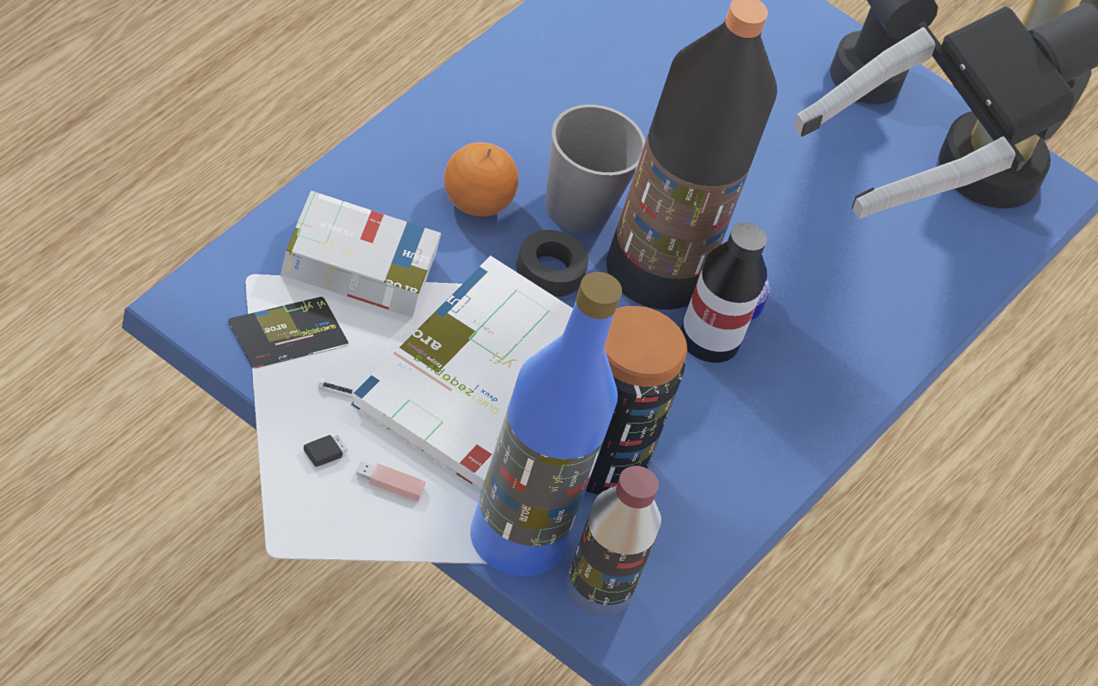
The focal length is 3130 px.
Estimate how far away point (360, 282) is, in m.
2.56
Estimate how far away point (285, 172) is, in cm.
369.0
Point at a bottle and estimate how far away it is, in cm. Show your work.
Location: (726, 295)
Opposite edges: (698, 281), (757, 303)
Apparent size = sqrt((757 - 698)^2 + (303 - 281)^2) = 63 px
Physical size ≈ 5.1 cm
Depth = focal length * physical size / apparent size = 3130 * 5.1 / 63 = 253.4 cm
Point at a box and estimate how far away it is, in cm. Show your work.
Location: (360, 254)
Opposite edges: (293, 232), (427, 275)
Apparent size = sqrt((427 - 293)^2 + (275 - 232)^2) = 141 px
Physical size ≈ 11.5 cm
Depth = focal length * physical size / apparent size = 3130 * 11.5 / 141 = 255.3 cm
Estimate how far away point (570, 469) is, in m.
2.33
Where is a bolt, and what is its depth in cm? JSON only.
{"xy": [334, 386], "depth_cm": 250.0}
